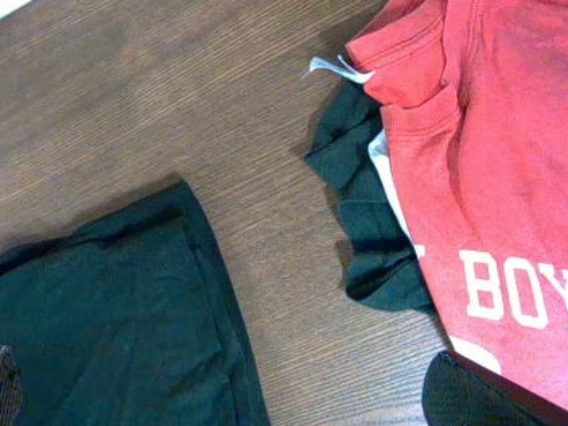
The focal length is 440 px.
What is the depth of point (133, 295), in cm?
32.8
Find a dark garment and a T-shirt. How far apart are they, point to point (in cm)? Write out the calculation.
Dark garment: at (384, 274), depth ~ 29.1 cm
T-shirt: at (510, 84), depth ~ 26.9 cm
Gap in the image plane ~ 14.0 cm
Depth gap = 29.1 - 26.9 = 2.2 cm
Distance = sqrt(gap in the image plane**2 + depth gap**2) = sqrt(14.0**2 + 2.2**2) = 14.2 cm
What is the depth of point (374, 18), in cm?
31.1
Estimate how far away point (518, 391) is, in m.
0.07
